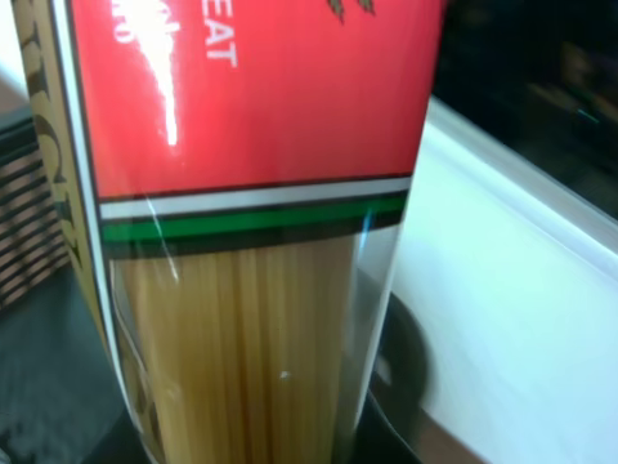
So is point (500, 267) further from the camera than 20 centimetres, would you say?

yes

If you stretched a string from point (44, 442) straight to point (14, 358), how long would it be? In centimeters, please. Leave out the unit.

10.2

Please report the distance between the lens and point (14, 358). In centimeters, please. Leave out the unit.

44.9

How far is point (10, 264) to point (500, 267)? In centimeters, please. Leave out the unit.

51.6

